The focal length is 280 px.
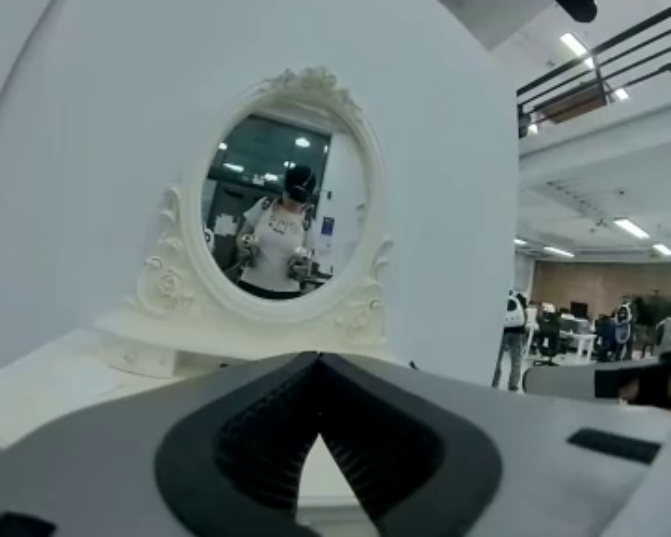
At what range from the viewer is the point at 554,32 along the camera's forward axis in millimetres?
3203

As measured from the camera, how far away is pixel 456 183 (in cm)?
90.2

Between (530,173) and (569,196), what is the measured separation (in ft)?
3.21

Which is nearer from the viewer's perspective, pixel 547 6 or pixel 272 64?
pixel 272 64

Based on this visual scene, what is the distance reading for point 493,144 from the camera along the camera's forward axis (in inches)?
38.60

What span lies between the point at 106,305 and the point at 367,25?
3.889 feet

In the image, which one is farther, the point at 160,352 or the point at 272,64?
the point at 272,64

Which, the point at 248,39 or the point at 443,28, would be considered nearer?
the point at 248,39

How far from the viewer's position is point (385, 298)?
814mm

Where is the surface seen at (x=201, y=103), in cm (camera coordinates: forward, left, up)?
(62.3, 36.2, 43.8)

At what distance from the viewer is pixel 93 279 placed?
1.915 feet

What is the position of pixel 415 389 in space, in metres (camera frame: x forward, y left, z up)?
(0.085, -0.025, -0.038)

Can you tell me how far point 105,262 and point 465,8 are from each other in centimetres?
647.8

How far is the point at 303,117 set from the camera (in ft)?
2.34

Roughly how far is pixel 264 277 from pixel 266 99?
1.579ft

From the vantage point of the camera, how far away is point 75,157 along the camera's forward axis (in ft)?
1.74

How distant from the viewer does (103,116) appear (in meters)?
0.54
